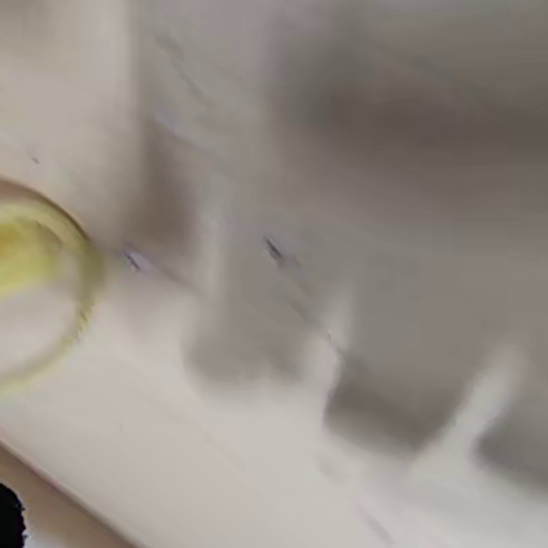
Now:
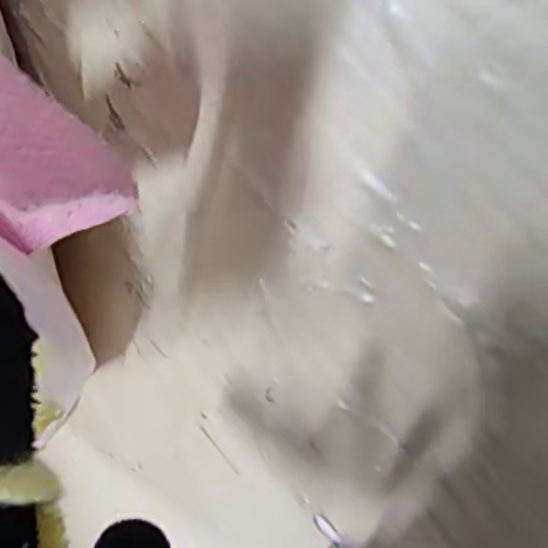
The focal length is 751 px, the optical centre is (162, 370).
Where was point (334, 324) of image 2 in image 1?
[27, 27]
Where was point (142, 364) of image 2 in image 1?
out of view
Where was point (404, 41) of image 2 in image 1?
out of view
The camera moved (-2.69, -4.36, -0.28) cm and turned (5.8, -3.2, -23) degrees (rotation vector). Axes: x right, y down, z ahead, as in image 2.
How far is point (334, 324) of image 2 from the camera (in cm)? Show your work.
Match in image 1: (27, 27)
Lens distortion: small
Without the rotation = (27, 27) rotated by (-5.8, 3.2, 23) degrees = (197, 98)
Shift in y = 98 − 324 = -226 px
Pixels from centre = 98 − 370 = -272 px
Depth = (focal length × move down − pixels from centre × move ahead) ÷ shift = (751 × (-4.36) − (-272) × (-0.28)) ÷ (-226) = (-3274.36 − 76.16) ÷ (-226) = -3350.52 ÷ (-226) = 14.8 cm
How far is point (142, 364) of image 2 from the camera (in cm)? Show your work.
Match in image 1: out of view, so can't triangulate
Depth by eye ≈ 25.1 cm
